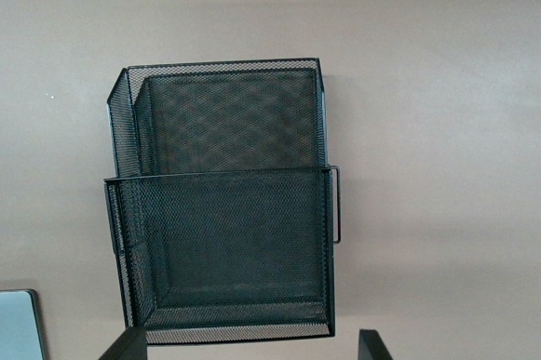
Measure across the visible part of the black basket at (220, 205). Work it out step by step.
True span ≈ 37.3 cm
Edges: (217, 63), (229, 340)
Span in the image = √((229 − 217)² + (340 − 63)²) = 277 px
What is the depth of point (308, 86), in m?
0.518
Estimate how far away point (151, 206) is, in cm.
49.8
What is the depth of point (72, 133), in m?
0.530
